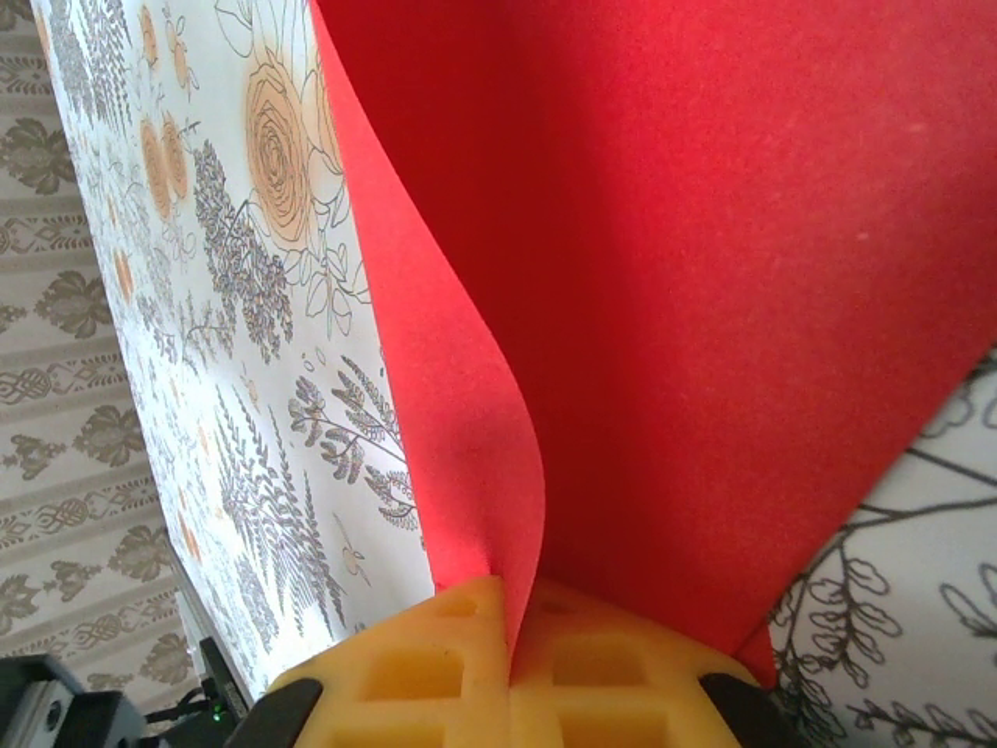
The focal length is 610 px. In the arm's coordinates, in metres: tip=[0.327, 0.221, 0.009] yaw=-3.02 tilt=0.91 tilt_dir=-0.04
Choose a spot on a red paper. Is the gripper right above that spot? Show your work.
Red paper: pixel (711, 217)
Spot straight below the gripper: (528, 595)
Error right in the picture ≈ 0.028 m
Error up in the picture ≈ 0.059 m
Picture right, in the arm's axes = (cos(yaw), sin(yaw)) = (cos(-3.02), sin(-3.02)) = (-0.993, -0.121)
Picture up, in the arm's axes = (-sin(yaw), cos(yaw)) = (0.121, -0.993)
Move = error right × picture right + error up × picture up = 0.028 × (-0.993, -0.121) + 0.059 × (0.121, -0.993) = (-0.021, -0.062) m
Goal = tip + move = (0.327, 0.221) + (-0.021, -0.062) = (0.306, 0.159) m
Length of the move = √((-0.021)² + (-0.062)²) = 0.065 m
Lined up (within 0.02 m)? 0.065 ≥ 0.02, so no
